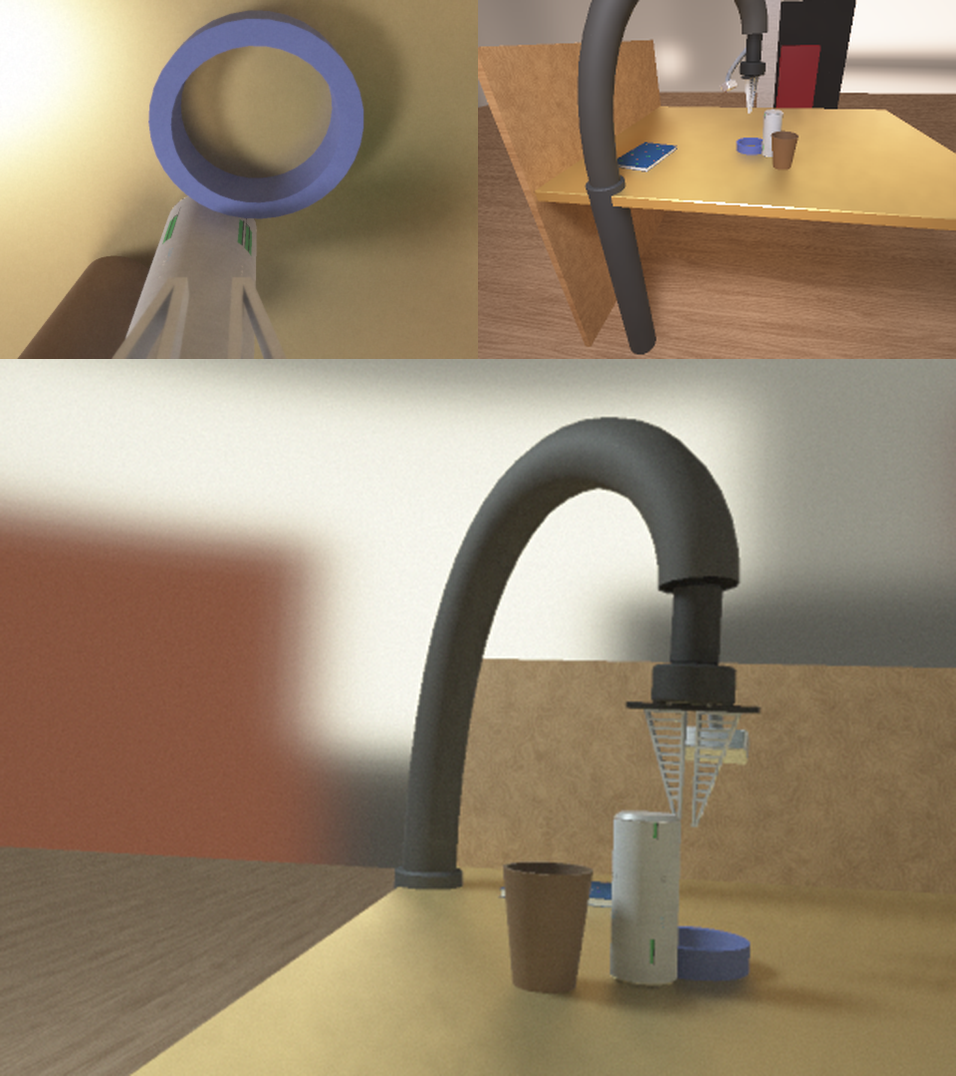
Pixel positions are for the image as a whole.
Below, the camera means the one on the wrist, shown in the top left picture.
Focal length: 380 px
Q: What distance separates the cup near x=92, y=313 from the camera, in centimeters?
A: 20.1
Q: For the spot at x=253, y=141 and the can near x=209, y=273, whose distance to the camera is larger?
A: spot at x=253, y=141
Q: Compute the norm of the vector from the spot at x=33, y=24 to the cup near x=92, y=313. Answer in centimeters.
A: 14.5
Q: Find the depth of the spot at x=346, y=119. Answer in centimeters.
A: 16.4
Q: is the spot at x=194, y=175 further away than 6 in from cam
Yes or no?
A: Yes.
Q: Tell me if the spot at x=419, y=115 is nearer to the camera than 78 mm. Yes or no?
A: No.
